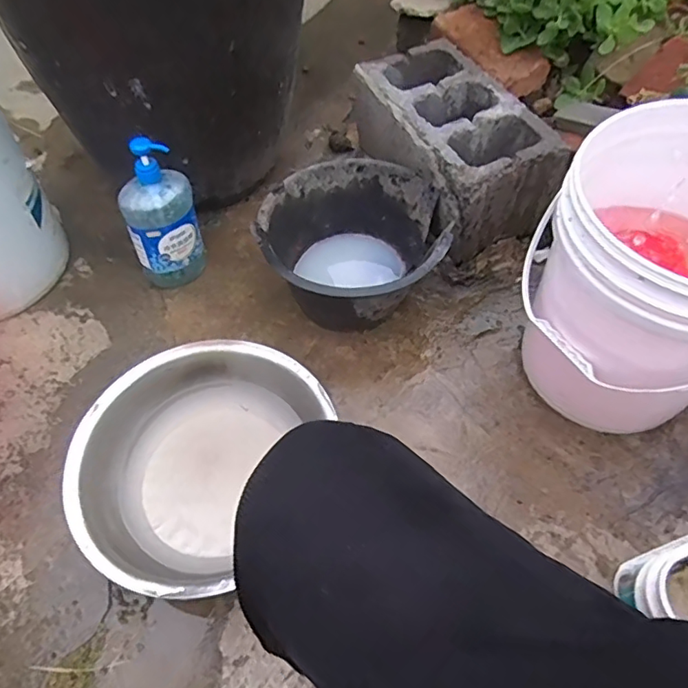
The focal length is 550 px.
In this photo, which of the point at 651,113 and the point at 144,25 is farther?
the point at 144,25

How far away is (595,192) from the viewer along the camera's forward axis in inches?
29.55

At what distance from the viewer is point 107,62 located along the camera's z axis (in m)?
0.754

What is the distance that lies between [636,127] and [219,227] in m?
0.735

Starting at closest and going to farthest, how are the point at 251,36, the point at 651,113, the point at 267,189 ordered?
the point at 651,113, the point at 251,36, the point at 267,189

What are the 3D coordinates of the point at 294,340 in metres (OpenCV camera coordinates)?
(-0.086, -0.005, 0.943)

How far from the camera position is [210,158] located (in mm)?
942

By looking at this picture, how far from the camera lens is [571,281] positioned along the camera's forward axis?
649mm

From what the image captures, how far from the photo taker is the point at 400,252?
1002 millimetres

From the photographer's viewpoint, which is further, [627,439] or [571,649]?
[627,439]

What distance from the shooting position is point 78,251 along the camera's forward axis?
1032 mm

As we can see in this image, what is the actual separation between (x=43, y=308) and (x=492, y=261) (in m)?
0.792

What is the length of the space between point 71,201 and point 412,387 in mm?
786

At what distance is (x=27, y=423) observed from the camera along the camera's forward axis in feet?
2.742

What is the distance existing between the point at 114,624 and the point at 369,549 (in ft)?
1.898

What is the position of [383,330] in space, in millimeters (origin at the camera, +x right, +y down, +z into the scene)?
(68, -23, 944)

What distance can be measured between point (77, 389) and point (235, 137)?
0.492 meters

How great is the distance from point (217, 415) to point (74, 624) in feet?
1.052

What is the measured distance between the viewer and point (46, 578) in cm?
72.9

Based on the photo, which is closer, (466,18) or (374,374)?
(374,374)

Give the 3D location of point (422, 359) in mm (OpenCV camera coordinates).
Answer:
(130, 26, 908)

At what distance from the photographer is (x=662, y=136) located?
66.0 cm

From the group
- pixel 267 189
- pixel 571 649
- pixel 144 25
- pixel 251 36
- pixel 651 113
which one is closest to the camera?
pixel 571 649
